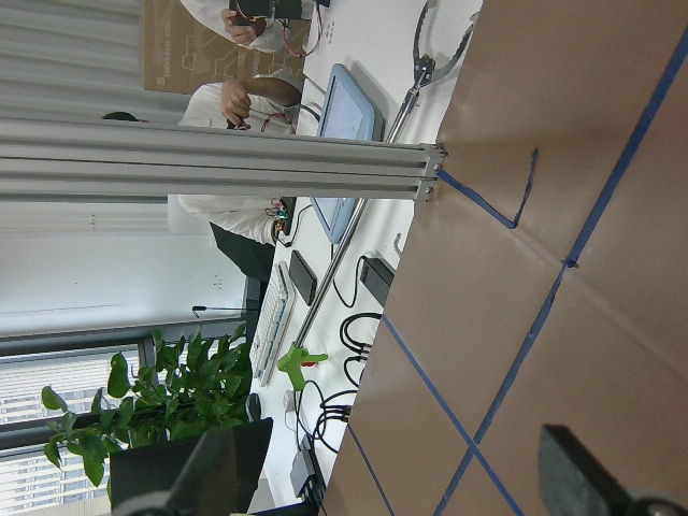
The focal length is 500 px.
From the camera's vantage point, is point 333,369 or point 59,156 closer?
point 59,156

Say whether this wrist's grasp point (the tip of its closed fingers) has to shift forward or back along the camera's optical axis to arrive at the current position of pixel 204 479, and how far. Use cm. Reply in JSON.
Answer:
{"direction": "back", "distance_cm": 4.3}

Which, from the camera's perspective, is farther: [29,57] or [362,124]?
[29,57]

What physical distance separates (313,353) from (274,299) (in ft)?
0.812

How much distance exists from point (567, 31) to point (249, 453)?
0.964m

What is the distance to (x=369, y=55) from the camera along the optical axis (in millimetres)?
912

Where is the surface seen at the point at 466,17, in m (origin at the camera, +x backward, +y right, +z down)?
(-0.672, 0.161, -0.323)

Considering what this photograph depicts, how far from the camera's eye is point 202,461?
0.125 meters

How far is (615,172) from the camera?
40.4 centimetres

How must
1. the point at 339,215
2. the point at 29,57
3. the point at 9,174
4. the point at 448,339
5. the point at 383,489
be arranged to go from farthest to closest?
the point at 29,57 → the point at 339,215 → the point at 383,489 → the point at 448,339 → the point at 9,174

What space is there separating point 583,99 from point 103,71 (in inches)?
128.54

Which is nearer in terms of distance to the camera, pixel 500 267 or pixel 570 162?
pixel 570 162

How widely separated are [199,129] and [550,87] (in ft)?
1.081

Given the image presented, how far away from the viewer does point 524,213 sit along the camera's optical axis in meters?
0.492

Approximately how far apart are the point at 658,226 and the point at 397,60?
565mm

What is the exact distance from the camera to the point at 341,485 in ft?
2.988

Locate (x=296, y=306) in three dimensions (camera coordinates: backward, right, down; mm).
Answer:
(-1298, -130, 127)

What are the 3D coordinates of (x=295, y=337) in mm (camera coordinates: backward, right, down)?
(-1318, -135, 208)

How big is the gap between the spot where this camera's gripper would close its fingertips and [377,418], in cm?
64.5

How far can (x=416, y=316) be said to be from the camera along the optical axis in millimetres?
669

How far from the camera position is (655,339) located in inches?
14.96

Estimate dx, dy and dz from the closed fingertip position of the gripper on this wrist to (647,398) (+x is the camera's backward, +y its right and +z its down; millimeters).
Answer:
(-227, 222, 51)

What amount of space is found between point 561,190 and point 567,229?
3.6 centimetres

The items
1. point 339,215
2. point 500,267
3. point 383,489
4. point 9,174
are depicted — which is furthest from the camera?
point 339,215

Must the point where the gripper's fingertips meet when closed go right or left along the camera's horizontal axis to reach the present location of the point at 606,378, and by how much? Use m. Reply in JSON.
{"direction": "right", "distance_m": 0.206}

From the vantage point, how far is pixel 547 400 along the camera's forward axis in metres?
0.475

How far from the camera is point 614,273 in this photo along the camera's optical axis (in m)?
0.408
